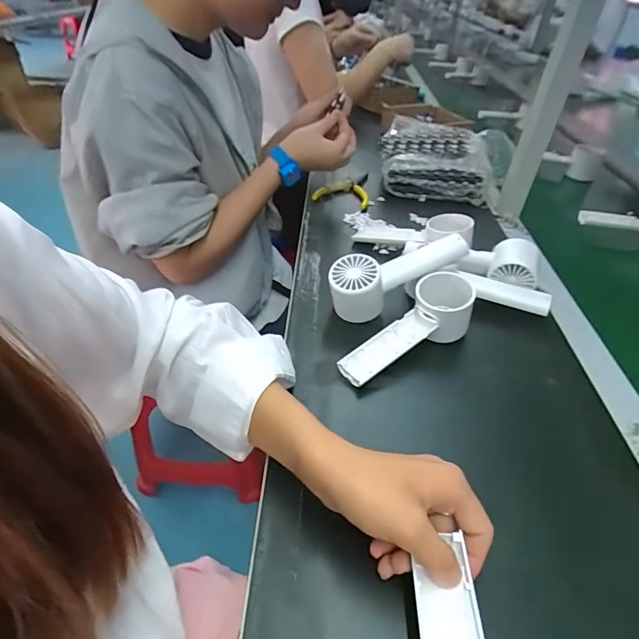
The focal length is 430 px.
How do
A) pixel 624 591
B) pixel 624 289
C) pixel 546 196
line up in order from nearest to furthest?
pixel 624 591 < pixel 624 289 < pixel 546 196

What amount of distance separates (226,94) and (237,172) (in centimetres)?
12.5

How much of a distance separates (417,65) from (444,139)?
1.137 m

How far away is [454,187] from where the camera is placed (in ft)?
2.344

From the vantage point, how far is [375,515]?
24.9cm

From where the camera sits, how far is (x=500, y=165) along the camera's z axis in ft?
2.577

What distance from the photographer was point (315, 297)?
0.517m

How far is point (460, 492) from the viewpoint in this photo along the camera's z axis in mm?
262

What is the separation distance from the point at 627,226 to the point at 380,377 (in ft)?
1.630

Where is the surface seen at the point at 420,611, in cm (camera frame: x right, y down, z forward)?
(5.7, 16.5, 24.4)

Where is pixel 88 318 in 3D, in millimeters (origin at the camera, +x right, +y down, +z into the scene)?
(-138, -1, 258)

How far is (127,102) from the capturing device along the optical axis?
1.612 ft

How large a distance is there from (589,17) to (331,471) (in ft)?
2.003

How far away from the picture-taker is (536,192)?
93.1 cm

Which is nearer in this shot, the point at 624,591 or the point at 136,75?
the point at 624,591

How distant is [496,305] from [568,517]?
0.230 meters

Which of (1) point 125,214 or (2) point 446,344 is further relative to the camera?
(1) point 125,214

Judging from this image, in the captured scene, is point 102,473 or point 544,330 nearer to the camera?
point 102,473

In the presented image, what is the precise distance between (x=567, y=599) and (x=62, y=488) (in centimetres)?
32.8

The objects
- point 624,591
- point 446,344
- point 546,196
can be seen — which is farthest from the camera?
point 546,196

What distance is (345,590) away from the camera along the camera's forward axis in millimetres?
275

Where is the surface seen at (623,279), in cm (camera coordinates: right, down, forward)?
(50.2, -6.6, 71.5)

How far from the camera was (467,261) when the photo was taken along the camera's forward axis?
0.526 metres
